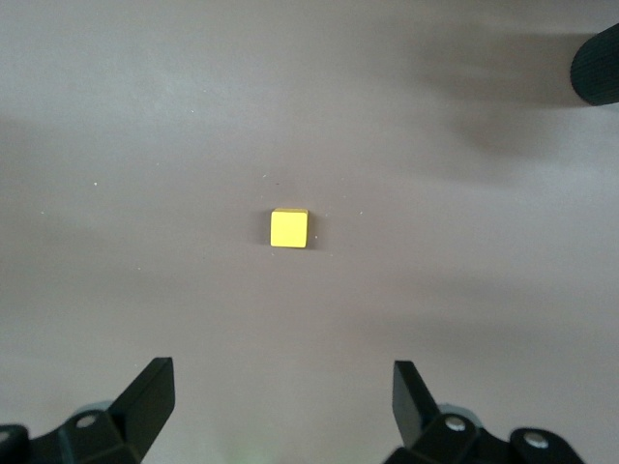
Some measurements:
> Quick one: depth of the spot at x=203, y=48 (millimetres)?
534 millimetres.
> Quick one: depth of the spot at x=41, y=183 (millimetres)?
579 millimetres.
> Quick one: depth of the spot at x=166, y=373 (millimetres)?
142 millimetres.
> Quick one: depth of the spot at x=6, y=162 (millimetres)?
576 millimetres.
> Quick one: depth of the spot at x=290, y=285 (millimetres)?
590 millimetres.
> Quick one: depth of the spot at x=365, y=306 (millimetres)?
591 millimetres.
